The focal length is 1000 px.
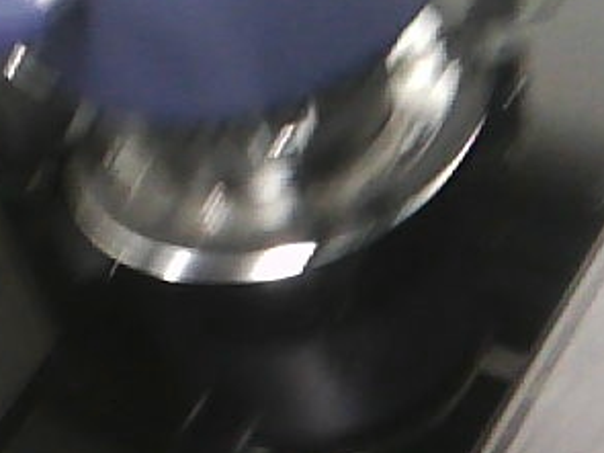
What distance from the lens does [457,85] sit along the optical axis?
413 mm

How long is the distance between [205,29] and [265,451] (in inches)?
5.26

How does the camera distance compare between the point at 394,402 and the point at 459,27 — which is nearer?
the point at 394,402

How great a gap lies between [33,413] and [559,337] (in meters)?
0.184

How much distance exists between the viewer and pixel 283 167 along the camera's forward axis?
374 mm

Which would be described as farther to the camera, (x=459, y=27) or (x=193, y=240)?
(x=459, y=27)

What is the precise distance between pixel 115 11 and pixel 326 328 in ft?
0.424

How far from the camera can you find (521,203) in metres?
0.375

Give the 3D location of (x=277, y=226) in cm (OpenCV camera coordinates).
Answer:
(-0.9, 0.0, 37.8)

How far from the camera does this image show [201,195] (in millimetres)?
391

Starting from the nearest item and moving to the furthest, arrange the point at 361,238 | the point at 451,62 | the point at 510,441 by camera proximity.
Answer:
the point at 510,441 < the point at 361,238 < the point at 451,62

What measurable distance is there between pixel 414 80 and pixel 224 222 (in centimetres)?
10.1

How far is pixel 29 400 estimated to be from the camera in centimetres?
35.6

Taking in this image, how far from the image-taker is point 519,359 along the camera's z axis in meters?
0.328

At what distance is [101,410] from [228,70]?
12.6 cm

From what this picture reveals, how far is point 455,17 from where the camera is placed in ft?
1.396

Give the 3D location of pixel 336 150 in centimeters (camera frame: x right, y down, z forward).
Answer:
(1.3, -2.8, 38.0)

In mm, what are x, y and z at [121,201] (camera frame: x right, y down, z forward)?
(-73, -10, 401)

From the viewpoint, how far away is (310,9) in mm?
310

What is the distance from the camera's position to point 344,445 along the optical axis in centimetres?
31.6

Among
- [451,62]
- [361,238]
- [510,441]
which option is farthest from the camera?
[451,62]

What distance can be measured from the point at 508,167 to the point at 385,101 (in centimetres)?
5.3

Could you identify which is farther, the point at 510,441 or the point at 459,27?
the point at 459,27
